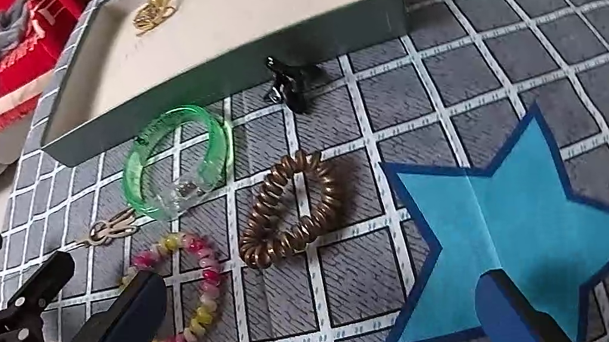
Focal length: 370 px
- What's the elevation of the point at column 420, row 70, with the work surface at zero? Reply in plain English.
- It's 0 mm up.
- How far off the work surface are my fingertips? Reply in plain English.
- The tips are 28 mm up.
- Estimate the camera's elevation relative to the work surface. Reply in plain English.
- The camera is at 153 mm.
